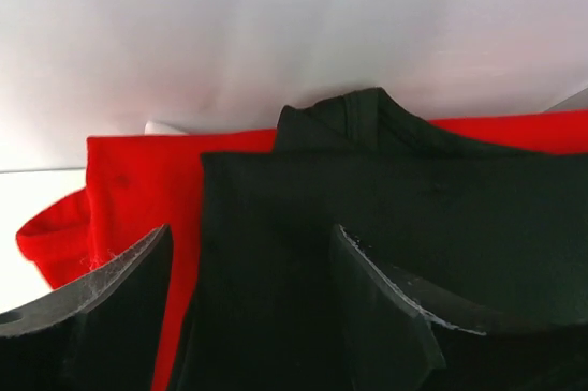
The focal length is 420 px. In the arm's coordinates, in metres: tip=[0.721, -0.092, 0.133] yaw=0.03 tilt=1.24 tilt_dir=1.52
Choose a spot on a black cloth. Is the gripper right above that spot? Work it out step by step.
Black cloth: at (491, 223)
Spot straight below the gripper: (247, 242)
Gap right in the picture ≈ 0.082 m
Gap up in the picture ≈ 0.004 m
Picture right, in the arm's axes = (cos(yaw), sin(yaw)) = (cos(0.03), sin(0.03)) = (1.000, 0.030)
Picture up, in the arm's axes = (-sin(yaw), cos(yaw)) = (-0.030, 1.000)
Move = gap right × picture right + gap up × picture up = 0.082 × (1.000, 0.030) + 0.004 × (-0.030, 1.000) = (0.082, 0.006) m
New position = tip + move = (0.721, -0.092) + (0.082, 0.006) = (0.803, -0.086) m
Distance to move = √(0.082² + 0.006²) = 0.082 m
Lined up (within 0.02 m)? 0.082 ≥ 0.02, so no
